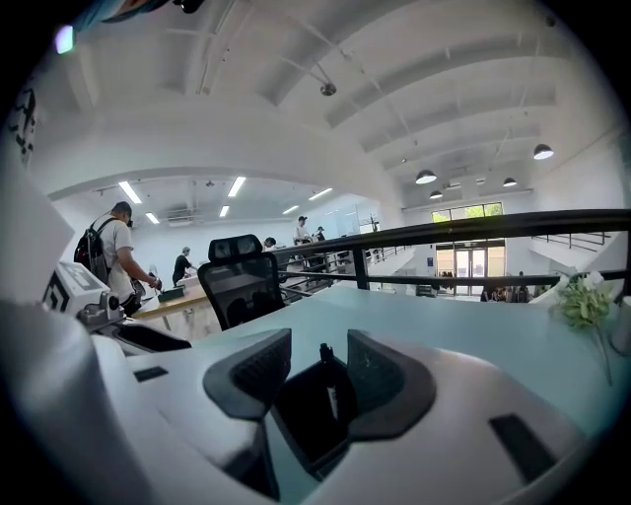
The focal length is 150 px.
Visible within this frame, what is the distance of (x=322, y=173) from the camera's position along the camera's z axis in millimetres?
2909

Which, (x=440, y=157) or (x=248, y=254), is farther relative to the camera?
(x=440, y=157)

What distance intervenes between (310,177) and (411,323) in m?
2.89

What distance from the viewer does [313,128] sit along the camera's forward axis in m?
2.79

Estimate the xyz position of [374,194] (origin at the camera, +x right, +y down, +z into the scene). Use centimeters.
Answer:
(178.4, -189.9, 436.3)

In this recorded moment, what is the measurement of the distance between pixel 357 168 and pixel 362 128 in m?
1.08

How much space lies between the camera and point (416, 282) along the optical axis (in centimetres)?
63.3

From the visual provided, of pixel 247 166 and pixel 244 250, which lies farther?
pixel 247 166

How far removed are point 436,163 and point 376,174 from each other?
7.451 ft

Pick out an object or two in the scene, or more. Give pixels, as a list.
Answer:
- black pen holder [302, 419]

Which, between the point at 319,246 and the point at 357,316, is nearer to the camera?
the point at 357,316

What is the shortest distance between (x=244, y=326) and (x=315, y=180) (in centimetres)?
285.8

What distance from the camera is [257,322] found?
1.702 feet

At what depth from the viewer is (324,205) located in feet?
17.80

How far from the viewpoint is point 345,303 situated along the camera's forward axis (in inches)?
23.47

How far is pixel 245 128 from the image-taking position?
5.855ft

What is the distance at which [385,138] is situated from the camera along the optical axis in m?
3.39

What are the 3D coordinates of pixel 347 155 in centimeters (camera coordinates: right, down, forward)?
(80.7, -269.4, 356.1)
